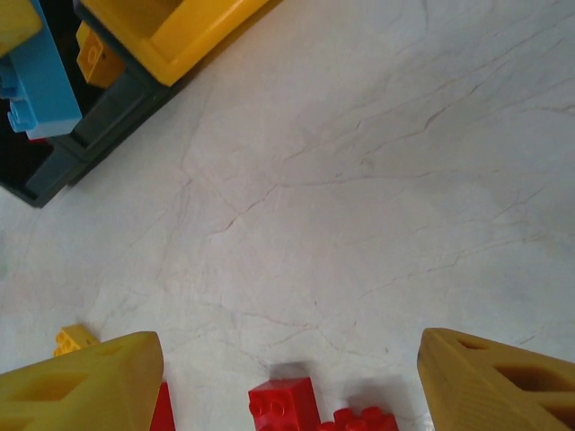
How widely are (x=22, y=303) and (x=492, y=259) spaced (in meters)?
0.552

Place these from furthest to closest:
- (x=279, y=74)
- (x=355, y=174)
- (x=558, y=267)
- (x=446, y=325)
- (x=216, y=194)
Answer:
(x=216, y=194) > (x=279, y=74) > (x=355, y=174) > (x=446, y=325) > (x=558, y=267)

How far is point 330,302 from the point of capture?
0.192 meters

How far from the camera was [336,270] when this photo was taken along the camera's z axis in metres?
0.190

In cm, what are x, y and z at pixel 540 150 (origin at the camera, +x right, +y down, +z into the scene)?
(10.1, -2.6, 13.8)

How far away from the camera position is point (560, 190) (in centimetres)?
13.4

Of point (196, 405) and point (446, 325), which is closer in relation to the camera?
point (446, 325)

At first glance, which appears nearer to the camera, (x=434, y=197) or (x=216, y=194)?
(x=434, y=197)

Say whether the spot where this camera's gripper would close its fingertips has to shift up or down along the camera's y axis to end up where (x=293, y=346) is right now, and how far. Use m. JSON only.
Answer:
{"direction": "down", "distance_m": 0.041}

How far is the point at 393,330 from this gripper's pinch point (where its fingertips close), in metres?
0.096

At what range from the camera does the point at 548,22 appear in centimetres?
13.8

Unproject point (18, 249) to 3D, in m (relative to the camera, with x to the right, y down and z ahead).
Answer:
(-0.368, 0.045, 0.485)

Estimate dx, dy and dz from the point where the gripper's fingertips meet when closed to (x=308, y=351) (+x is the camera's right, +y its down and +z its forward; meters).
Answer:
(0.013, 0.041, 0.106)

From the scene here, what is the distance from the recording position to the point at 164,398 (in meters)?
0.270

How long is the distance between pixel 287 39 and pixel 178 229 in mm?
156

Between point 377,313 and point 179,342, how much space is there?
16.4 cm

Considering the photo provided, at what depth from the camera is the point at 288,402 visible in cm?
18.4

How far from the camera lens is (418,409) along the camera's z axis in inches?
6.40

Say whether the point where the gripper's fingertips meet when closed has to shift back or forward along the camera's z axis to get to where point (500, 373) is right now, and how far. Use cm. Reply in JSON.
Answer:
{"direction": "back", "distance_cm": 2.7}

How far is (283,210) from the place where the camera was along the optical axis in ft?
0.698

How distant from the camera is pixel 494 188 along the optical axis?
0.147 meters

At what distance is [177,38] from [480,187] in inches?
7.42

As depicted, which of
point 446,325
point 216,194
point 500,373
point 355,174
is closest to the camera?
point 500,373

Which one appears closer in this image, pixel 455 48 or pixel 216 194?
pixel 455 48

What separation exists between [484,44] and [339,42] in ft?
0.242

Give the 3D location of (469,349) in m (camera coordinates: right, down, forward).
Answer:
(0.040, 0.029, 0.076)

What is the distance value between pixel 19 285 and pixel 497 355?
0.578 meters
